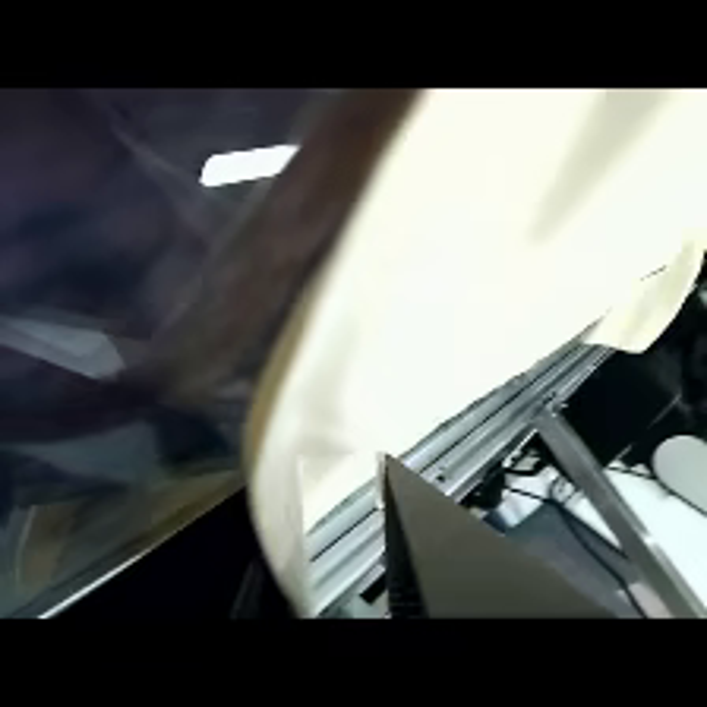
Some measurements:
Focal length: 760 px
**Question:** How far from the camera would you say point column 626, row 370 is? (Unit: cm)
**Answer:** Around 71.7 cm.

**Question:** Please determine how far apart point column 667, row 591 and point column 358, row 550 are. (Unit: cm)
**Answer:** roughly 24.2 cm

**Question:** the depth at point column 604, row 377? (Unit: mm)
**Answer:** Roughly 719 mm from the viewpoint.

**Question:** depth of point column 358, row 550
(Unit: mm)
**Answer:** 431 mm or so.

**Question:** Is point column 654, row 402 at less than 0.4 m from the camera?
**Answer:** Nope.

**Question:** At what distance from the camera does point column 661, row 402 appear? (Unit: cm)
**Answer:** 71.4 cm from the camera.

